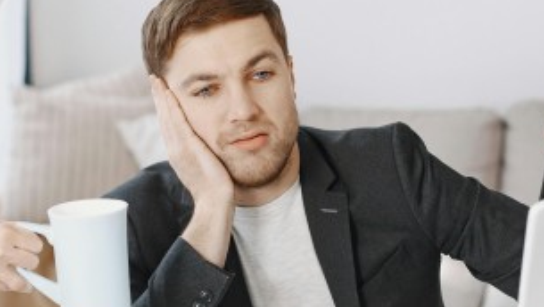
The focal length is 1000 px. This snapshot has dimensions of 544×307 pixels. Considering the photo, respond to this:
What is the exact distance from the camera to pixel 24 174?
9.83 ft

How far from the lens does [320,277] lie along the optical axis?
5.02 ft

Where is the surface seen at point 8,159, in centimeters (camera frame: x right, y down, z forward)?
(-81, 2, 305)

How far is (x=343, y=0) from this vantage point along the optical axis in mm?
3501

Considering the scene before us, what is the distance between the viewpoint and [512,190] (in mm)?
3112

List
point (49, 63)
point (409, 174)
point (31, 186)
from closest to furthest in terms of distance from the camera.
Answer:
point (409, 174) → point (31, 186) → point (49, 63)

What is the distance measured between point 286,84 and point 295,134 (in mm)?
85

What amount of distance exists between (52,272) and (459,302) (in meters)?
1.09

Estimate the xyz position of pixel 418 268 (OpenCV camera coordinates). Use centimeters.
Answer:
(23, 18, 158)

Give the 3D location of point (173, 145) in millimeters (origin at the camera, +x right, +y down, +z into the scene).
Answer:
(-142, -12, 1447)

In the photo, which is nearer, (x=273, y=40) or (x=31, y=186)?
(x=273, y=40)

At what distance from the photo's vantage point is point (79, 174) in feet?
10.00

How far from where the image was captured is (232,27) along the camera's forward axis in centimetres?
152

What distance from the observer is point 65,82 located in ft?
12.2

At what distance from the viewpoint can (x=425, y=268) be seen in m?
1.59

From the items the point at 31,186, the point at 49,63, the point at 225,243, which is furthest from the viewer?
the point at 49,63

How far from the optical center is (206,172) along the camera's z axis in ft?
4.62

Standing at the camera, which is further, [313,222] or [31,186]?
[31,186]

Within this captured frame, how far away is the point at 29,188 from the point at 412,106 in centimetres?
136

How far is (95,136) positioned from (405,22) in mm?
1151

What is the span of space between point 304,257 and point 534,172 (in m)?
1.74

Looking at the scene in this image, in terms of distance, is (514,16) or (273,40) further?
(514,16)

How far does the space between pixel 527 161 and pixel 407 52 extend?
621 mm
